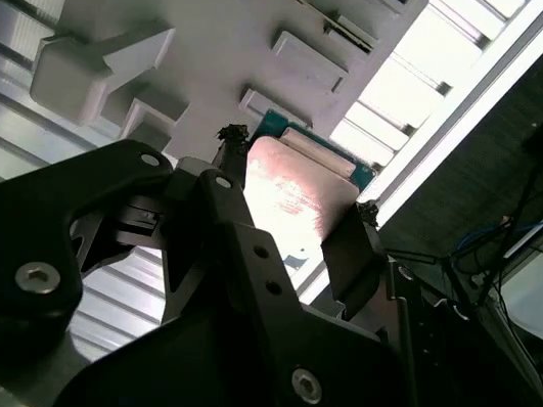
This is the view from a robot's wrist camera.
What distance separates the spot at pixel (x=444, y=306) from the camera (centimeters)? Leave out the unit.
11.0
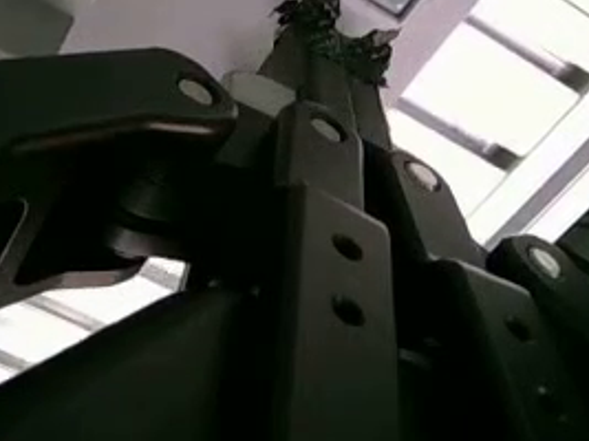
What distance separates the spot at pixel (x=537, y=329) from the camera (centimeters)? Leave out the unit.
9.9
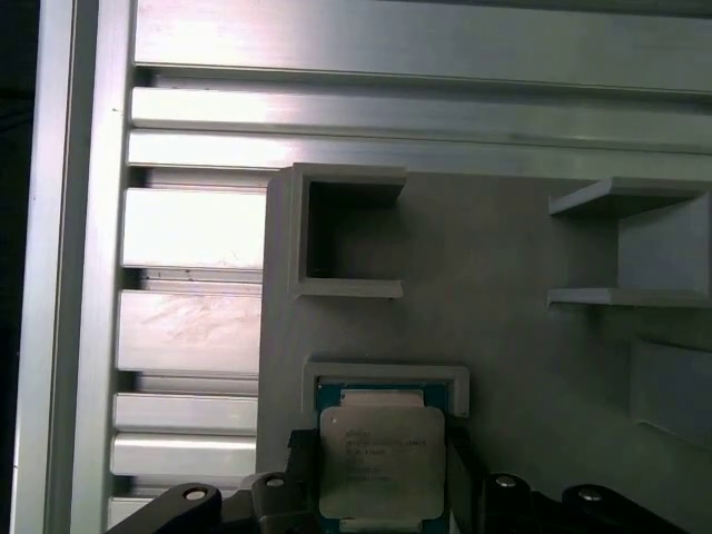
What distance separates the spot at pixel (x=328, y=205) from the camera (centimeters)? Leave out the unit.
16.0
